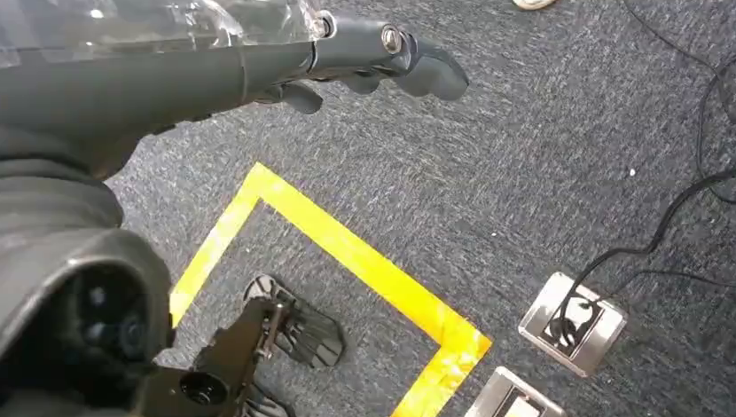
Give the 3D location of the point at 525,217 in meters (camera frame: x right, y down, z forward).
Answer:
(0.275, 0.016, 0.671)

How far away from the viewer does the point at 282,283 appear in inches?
32.34

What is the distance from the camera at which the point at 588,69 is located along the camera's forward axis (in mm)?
664

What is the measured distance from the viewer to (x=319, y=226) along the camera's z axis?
807mm

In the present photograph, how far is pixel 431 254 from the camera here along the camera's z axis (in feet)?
2.37

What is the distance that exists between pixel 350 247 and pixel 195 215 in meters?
0.43

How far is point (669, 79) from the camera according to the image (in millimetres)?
612

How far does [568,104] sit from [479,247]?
0.970 feet

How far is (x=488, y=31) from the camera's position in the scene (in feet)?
2.40

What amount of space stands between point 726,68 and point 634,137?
0.515ft

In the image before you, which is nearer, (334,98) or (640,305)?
(640,305)

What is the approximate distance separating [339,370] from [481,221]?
1.303ft

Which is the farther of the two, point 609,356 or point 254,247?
point 254,247

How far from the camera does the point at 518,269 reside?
66.1 cm

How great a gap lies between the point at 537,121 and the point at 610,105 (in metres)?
0.11

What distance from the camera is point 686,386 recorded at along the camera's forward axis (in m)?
0.55

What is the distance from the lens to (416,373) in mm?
699

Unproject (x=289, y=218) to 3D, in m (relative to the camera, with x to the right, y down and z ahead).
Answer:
(-0.170, 0.022, 0.836)

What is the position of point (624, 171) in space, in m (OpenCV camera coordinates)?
(0.417, -0.060, 0.619)

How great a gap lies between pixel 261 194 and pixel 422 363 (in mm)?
492
